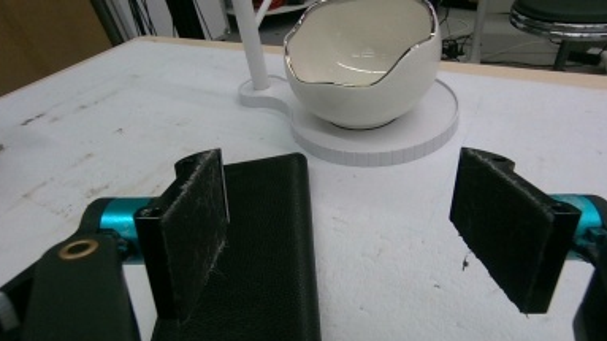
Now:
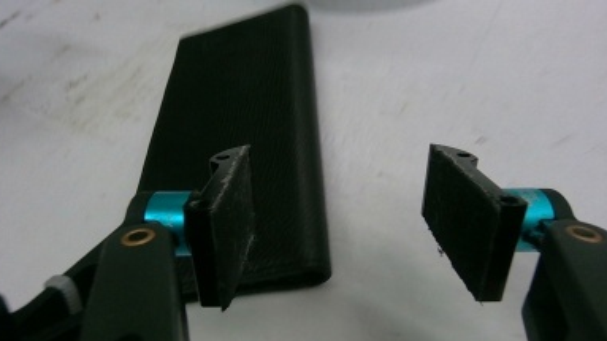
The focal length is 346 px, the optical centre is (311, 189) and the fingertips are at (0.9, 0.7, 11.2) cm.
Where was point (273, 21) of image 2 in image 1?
[278, 163]
